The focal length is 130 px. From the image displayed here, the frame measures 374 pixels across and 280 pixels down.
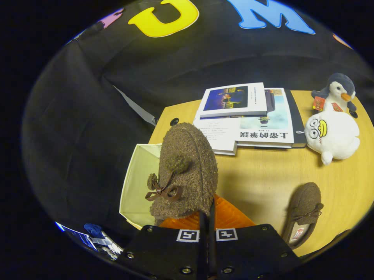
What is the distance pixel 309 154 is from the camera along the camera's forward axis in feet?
0.79

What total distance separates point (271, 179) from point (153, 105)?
87.4cm

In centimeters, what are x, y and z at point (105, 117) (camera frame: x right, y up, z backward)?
(-59.1, 18.2, -77.0)

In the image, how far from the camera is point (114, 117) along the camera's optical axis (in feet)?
2.72

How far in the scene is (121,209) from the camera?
0.29 m

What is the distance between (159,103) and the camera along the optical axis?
2.755 ft

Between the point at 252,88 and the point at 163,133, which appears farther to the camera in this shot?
the point at 163,133

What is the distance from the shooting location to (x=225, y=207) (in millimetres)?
100

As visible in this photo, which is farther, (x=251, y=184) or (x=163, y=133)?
(x=163, y=133)

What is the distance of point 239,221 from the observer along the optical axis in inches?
2.88

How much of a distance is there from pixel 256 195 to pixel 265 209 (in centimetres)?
5.7

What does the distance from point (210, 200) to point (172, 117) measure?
0.64m

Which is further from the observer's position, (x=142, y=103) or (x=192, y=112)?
(x=142, y=103)

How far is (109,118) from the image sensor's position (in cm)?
79.5

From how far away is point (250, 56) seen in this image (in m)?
0.39

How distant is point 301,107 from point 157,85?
2.486 feet

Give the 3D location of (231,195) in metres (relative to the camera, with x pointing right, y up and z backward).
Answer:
(0.121, -0.182, -0.318)
